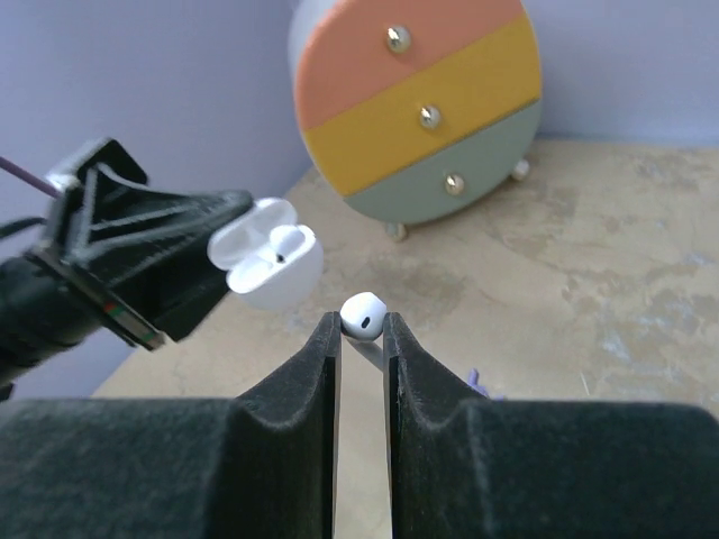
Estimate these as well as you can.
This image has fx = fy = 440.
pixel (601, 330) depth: 0.348 m.
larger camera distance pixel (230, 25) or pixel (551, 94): Pixel (230, 25).
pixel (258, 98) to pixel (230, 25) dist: 0.105 m.
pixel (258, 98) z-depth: 0.690 m.
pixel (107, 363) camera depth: 0.628 m.
